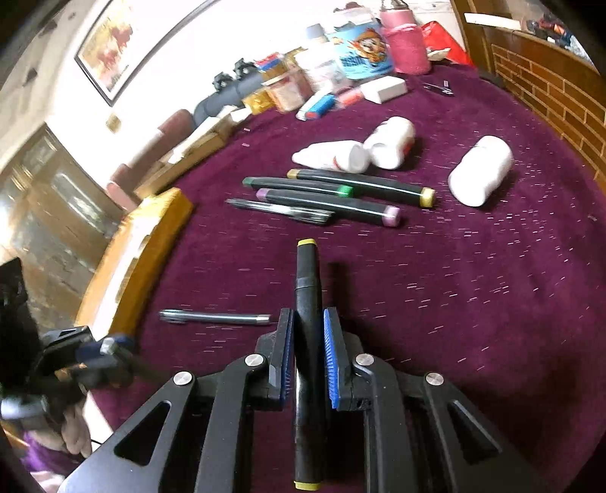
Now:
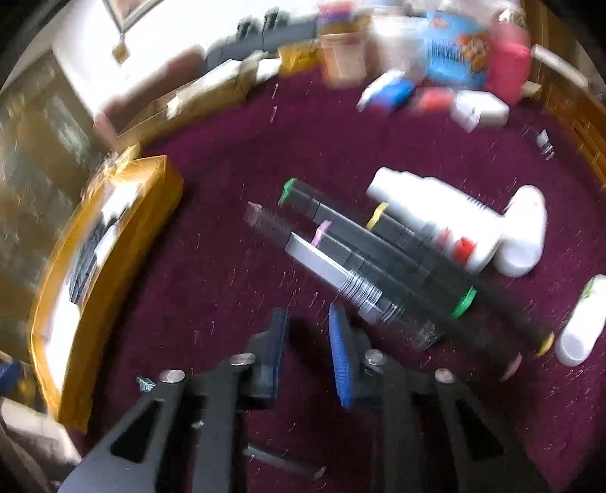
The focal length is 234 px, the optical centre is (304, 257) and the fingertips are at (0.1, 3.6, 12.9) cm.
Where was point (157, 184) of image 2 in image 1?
[171, 207]
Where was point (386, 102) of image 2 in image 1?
[313, 113]
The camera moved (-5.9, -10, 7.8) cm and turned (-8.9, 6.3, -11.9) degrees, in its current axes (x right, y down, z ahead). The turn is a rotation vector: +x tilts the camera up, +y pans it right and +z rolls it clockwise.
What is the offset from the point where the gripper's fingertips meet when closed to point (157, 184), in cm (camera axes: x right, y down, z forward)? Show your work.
Same point in image 1: (171, 207)
Lens distortion: too large to triangulate
Depth by eye: about 19.0 cm
Right of the camera: about -14.5 cm
Down from the camera: about -7.1 cm
From the fingertips = (right, down, depth) - fingertips = (-14.5, -7.1, 19.0) - (0.1, 3.6, 12.9) = (-14.6, -10.7, 6.1) cm
Would the fingertips close on that exact spot? no
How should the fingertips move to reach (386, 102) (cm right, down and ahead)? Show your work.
Same point in image 1: (313, 113)
Lens distortion: too large to triangulate
Depth by eye: about 21.5 cm
Right of the camera: about 9.6 cm
Down from the camera: about -17.9 cm
From the fingertips = (right, down, depth) - fingertips = (9.6, -17.9, 21.5) - (0.1, 3.6, 12.9) = (9.5, -21.5, 8.6) cm
Would the fingertips close on that exact spot? no
